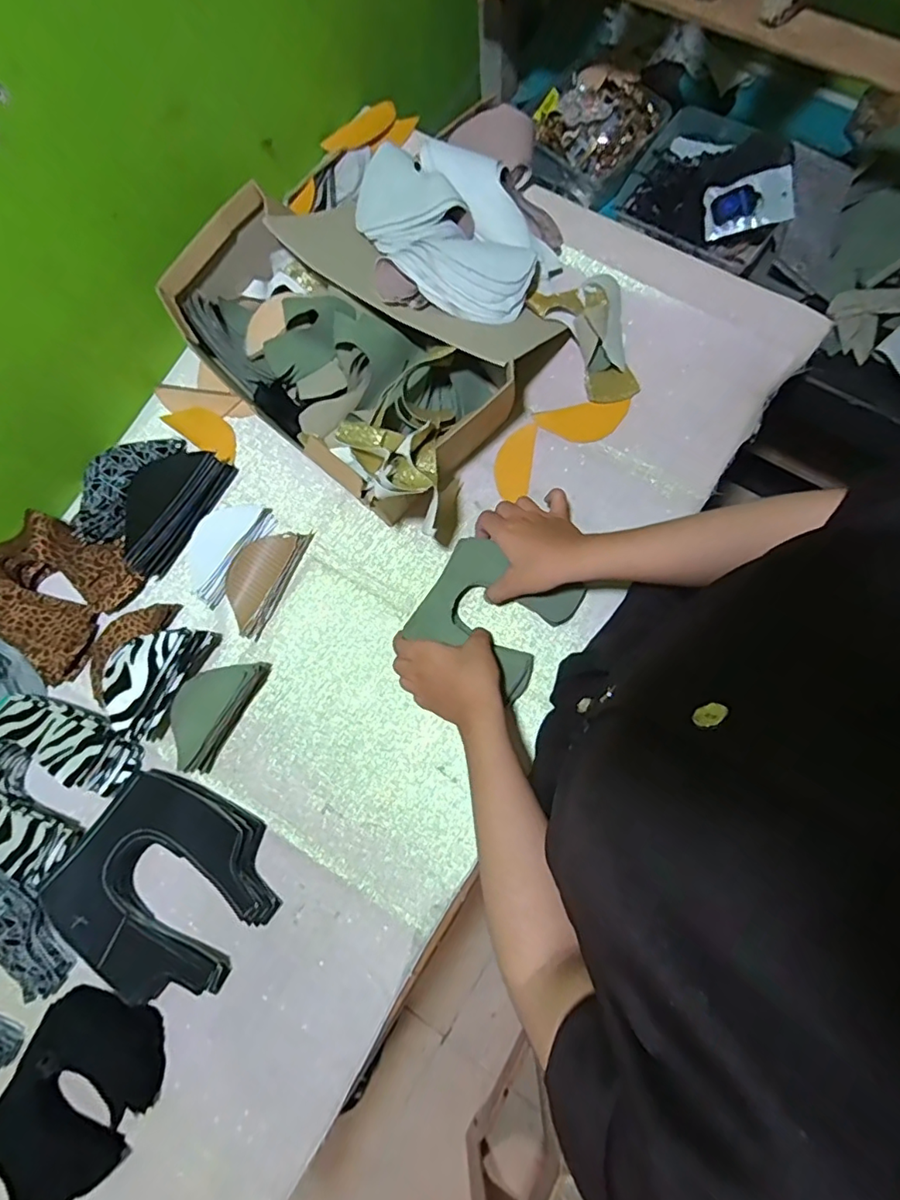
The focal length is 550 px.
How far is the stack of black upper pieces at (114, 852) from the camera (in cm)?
53.1
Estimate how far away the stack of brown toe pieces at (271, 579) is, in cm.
59.5
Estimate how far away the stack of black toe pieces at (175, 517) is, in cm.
60.8
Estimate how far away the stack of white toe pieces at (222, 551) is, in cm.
60.0
